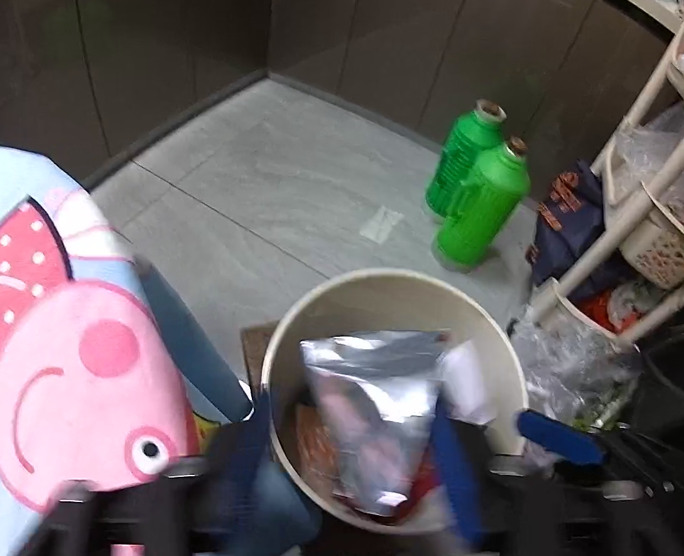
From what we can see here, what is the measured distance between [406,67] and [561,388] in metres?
0.97

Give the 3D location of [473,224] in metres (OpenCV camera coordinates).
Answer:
(0.288, -0.119, 0.808)

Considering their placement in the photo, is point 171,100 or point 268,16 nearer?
point 171,100

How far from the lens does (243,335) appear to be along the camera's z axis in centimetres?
51.3

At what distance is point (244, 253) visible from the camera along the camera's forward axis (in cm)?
86.8

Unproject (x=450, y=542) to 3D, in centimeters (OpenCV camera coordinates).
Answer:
(20.6, 50.1, 58.8)

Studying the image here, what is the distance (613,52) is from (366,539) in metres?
1.13

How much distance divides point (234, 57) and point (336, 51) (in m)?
0.34

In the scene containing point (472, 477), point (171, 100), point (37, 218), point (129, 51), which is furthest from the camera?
point (171, 100)

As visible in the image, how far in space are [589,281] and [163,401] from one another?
0.77 m

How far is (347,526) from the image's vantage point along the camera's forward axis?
0.39 meters

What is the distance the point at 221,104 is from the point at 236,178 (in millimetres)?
406

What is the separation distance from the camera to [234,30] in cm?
102.4

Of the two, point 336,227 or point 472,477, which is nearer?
point 472,477

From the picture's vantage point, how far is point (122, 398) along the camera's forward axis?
0.425 feet

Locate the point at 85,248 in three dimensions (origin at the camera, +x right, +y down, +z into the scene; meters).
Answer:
(-0.129, -0.017, 0.164)

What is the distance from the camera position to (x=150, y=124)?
3.201 ft

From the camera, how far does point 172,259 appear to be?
2.719 feet

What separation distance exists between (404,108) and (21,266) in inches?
46.79

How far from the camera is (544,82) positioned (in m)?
0.83

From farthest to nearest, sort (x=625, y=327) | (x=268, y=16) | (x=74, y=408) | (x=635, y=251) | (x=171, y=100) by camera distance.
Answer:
1. (x=268, y=16)
2. (x=171, y=100)
3. (x=625, y=327)
4. (x=635, y=251)
5. (x=74, y=408)

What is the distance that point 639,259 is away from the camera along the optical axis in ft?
1.69

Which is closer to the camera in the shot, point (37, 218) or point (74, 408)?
point (74, 408)
